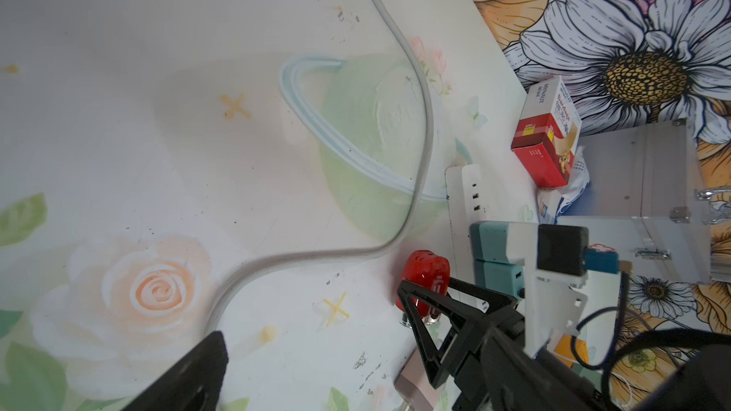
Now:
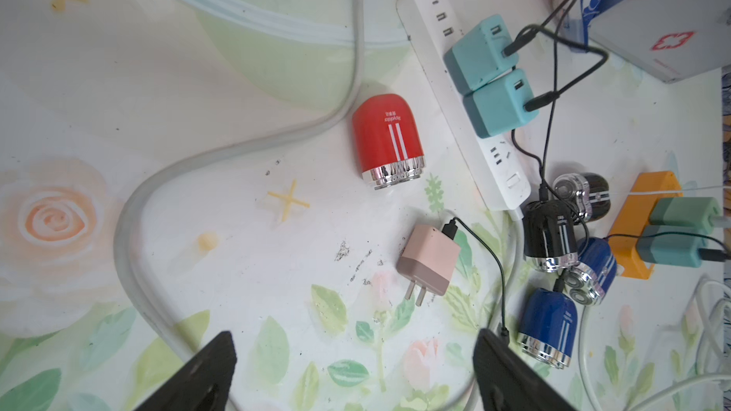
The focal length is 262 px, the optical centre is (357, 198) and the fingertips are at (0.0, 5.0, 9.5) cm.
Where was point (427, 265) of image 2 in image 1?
[422, 392]
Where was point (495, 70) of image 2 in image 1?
[505, 258]
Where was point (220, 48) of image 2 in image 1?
[326, 174]
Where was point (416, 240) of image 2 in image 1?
[418, 368]
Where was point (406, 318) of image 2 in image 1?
out of view
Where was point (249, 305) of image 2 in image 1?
[279, 398]
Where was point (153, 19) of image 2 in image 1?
[289, 140]
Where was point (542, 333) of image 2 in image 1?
out of view
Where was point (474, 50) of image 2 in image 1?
[496, 239]
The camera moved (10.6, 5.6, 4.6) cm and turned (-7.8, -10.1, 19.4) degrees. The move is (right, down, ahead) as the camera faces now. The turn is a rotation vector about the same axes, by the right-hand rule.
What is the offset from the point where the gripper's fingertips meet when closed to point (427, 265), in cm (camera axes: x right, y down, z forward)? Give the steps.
In image 1: (422, 392)
Lens distortion: small
Without the rotation = (422, 392) rotated by (7.8, 10.1, -19.4) degrees = (522, 316)
Disparity in x = 522 − 427 = 95 px
Pixels from centre = 522 − 357 = 165 px
Depth = (focal length × move right − pixels from centre × move ahead) ÷ disparity = (262 × 10.6 − 165 × 4.6) ÷ 95 = (2777.2 − 759) ÷ 95 = 2018.2 ÷ 95 = 21.2 cm
Right of the camera ≈ 5.7 cm
Down from the camera ≈ 5.1 cm
Offset = (right, down, depth) − fingertips = (5.7, 5.1, 21.2) − (0.0, 5.0, 9.5) = (5.7, 0.1, 11.7) cm
If I closed now, would that point be between the fingertips? no
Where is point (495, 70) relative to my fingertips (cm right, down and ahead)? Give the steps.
In image 1: (505, 258)
Lens distortion: small, but non-square pixels can throw off triangulation
Estimated depth ≈ 20.8 cm
Right of the camera ≈ 11.0 cm
Down from the camera ≈ -9.5 cm
Offset = (right, down, depth) − fingertips = (11.0, -9.5, 20.8) − (0.0, 5.0, 9.5) = (11.0, -14.5, 11.3) cm
If I closed now, would that point be between the fingertips? no
